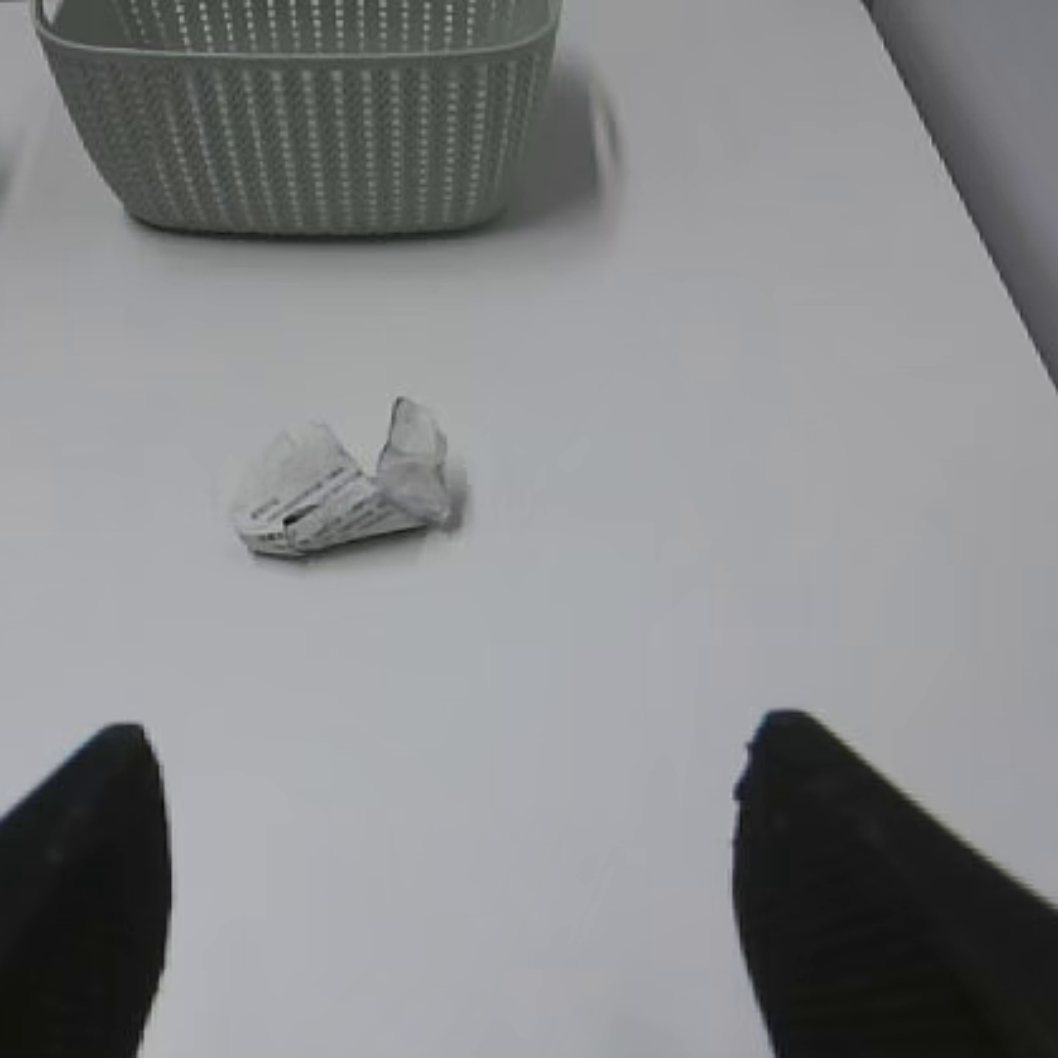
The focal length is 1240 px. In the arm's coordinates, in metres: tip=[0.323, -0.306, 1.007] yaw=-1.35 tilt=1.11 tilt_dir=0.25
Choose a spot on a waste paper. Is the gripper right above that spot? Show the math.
Waste paper: at (344, 488)
Going straight down, the gripper lands: below the image
Offset right in the image ~ -0.044 m
Offset up in the image ~ 0.227 m
Image right, in the arm's axes = (cos(yaw), sin(yaw)) = (cos(-1.35), sin(-1.35)) = (0.219, -0.976)
Image up, in the arm's axes = (-sin(yaw), cos(yaw)) = (0.976, 0.219)
Move = offset right * image right + offset up * image up = -0.044 * (0.219, -0.976) + 0.227 * (0.976, 0.219) = (0.212, 0.093) m
Goal = tip + move = (0.323, -0.306) + (0.212, 0.093) = (0.535, -0.213) m
Length of the move = sqrt(0.212**2 + 0.093**2) = 0.232 m
Lined up (within 0.02 m)? 0.232 >= 0.02, so no
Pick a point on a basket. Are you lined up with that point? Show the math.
Basket: at (296, 107)
Going straight down, the gripper lands: below the image
Offset right in the image ~ -0.062 m
Offset up in the image ~ 0.371 m
Image right, in the arm's axes = (cos(yaw), sin(yaw)) = (cos(-1.35), sin(-1.35)) = (0.219, -0.976)
Image up, in the arm's axes = (-sin(yaw), cos(yaw)) = (0.976, 0.219)
Move = offset right * image right + offset up * image up = -0.062 * (0.219, -0.976) + 0.371 * (0.976, 0.219) = (0.349, 0.142) m
Goal = tip + move = (0.323, -0.306) + (0.349, 0.142) = (0.672, -0.164) m
Length of the move = sqrt(0.349**2 + 0.142**2) = 0.377 m
Lined up (within 0.02 m)? 0.377 >= 0.02, so no
